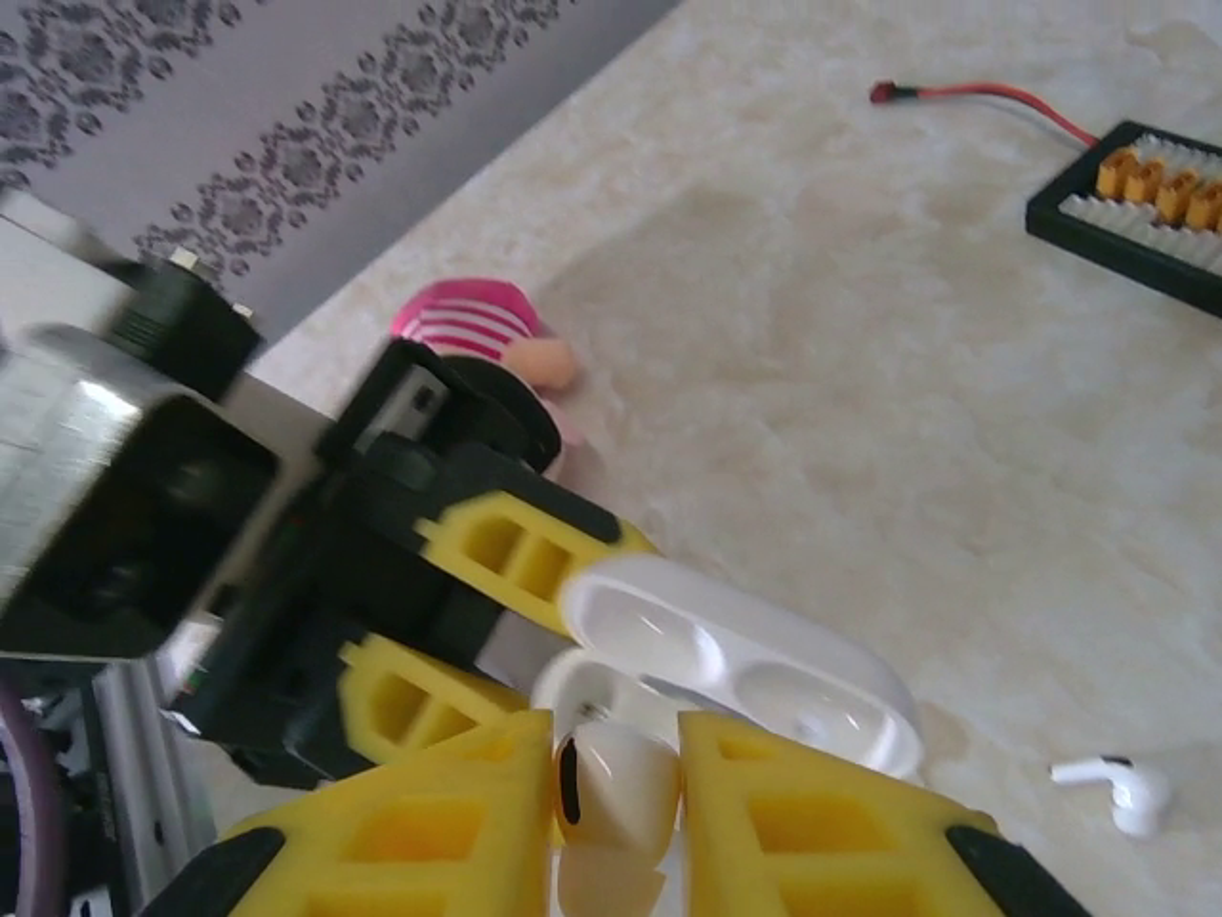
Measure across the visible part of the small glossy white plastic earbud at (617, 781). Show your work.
True size ≈ 1.3 cm
Endpoints: (602, 845), (630, 728)
Apparent size = √((630 - 602)² + (845 - 728)²) = 120 px
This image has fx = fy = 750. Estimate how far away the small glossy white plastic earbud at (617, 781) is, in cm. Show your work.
Distance from the camera = focal length × true size / apparent size = 750 × 1.3 / 120 = 8.1 cm
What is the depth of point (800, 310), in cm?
40.2
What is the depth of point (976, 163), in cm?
40.8
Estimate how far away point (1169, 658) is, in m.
0.257
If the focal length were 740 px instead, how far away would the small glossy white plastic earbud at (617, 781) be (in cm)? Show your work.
Distance from the camera = focal length × true size / apparent size = 740 × 1.3 / 120 = 8.0 cm
